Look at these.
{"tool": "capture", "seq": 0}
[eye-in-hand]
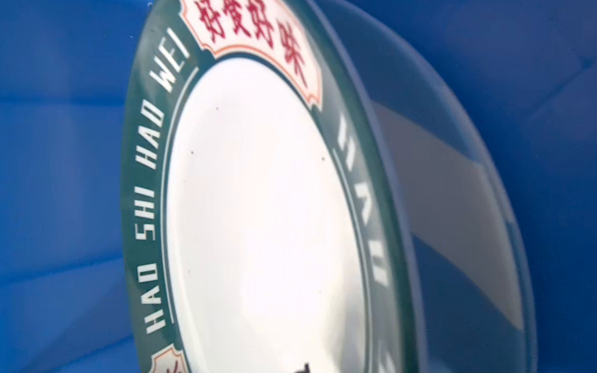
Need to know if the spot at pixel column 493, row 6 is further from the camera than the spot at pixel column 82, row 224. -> no
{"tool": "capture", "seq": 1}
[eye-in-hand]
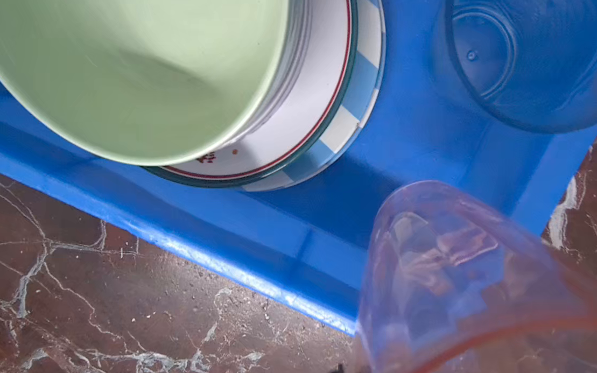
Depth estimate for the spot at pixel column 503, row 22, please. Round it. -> The depth is 9 inches.
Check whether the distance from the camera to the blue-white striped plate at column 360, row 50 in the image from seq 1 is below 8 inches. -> no
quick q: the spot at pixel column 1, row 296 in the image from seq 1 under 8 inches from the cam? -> no
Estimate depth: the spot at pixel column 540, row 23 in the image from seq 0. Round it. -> Close to 3 inches.
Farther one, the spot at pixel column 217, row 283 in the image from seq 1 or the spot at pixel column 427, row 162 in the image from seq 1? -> The spot at pixel column 217, row 283 in the image from seq 1 is farther.
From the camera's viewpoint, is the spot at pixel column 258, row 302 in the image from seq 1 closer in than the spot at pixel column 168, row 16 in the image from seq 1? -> no
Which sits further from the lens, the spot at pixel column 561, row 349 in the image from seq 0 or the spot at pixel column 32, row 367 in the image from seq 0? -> The spot at pixel column 32, row 367 in the image from seq 0 lies farther out.
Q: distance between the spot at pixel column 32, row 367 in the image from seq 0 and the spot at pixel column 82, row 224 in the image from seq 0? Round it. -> That's roughly 3 inches.
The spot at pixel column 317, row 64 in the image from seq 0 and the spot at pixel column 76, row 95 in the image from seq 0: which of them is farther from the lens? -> The more distant is the spot at pixel column 76, row 95 in the image from seq 0.
